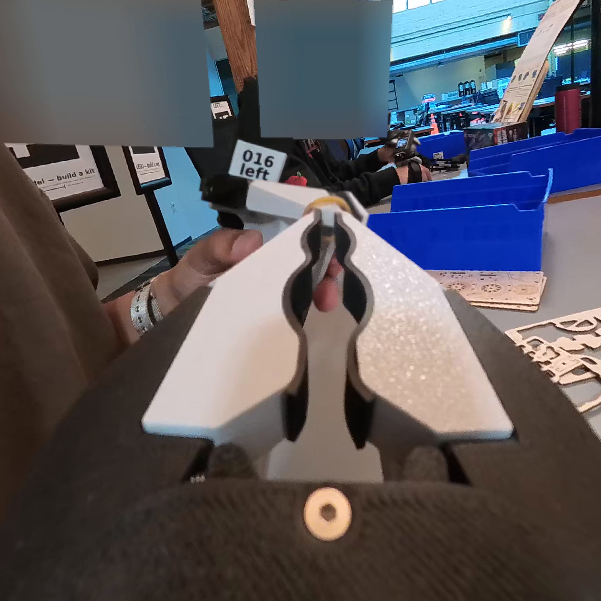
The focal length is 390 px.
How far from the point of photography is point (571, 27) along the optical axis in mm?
3907

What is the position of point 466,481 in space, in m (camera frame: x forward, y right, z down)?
(0.061, 0.026, 0.027)

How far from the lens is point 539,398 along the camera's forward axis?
69 millimetres

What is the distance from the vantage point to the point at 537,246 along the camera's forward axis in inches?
18.32

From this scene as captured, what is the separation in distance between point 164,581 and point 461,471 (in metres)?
0.042

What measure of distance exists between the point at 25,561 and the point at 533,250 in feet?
1.784

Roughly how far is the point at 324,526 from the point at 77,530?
0.108ft

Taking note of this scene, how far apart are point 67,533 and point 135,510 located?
1.0 centimetres

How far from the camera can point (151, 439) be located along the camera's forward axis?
0.224 ft

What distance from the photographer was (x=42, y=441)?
0.233 m

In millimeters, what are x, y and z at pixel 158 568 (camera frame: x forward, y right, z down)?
(51, -16, 30)

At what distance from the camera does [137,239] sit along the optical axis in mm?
4237

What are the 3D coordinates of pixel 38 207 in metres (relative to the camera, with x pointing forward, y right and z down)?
(0.303, -0.197, -0.075)

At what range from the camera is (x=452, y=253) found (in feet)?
1.758

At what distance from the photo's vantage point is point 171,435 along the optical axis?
6.9 cm

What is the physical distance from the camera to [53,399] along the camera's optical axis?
9.60 inches
